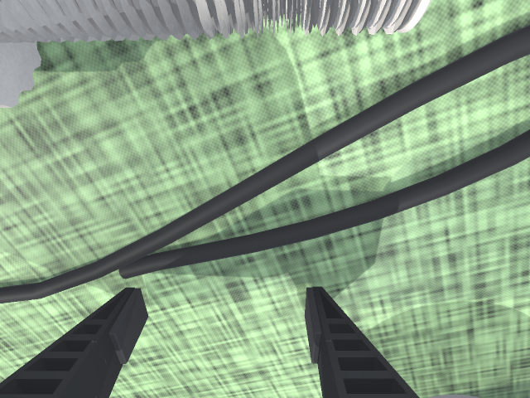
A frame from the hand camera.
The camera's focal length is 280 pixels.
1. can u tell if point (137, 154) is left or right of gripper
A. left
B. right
A
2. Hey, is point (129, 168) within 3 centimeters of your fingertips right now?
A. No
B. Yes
A
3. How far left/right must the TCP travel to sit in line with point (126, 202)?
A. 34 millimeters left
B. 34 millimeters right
A
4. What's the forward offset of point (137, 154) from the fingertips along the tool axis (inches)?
0.2 inches
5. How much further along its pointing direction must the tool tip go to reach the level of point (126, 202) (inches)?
0.2 inches
